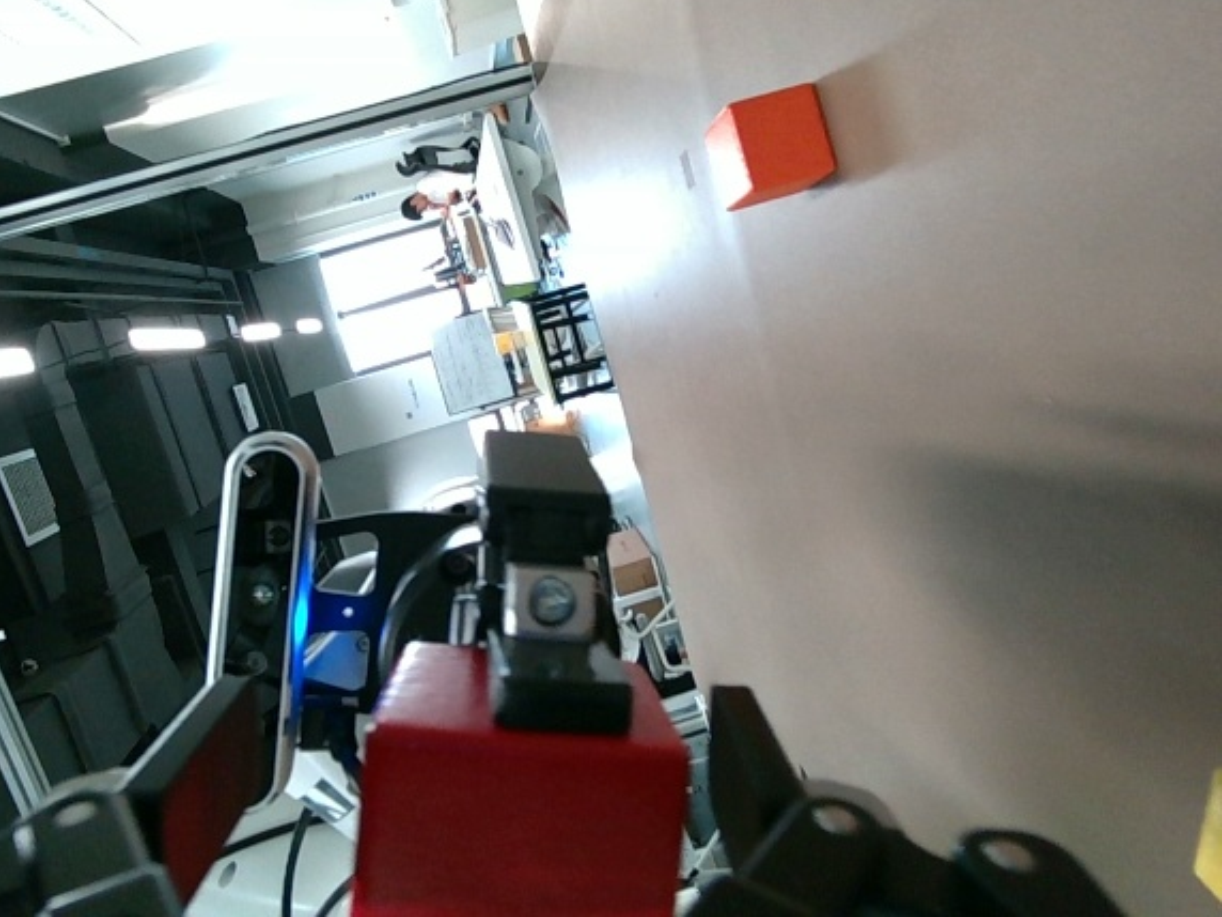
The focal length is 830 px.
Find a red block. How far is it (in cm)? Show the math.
Position in the image: (488, 821)
Edge pixels: (363, 777), (685, 806)
Size in pixels = sqrt((685 - 363)^2 + (806 - 777)^2) = 323 px
Real size: about 3.7 cm
Depth = focal length * real size / size in pixels = 830 * 3.7 / 323 = 9.5 cm
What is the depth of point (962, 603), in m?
0.425
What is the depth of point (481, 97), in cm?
129.1
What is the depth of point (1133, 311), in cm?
26.3
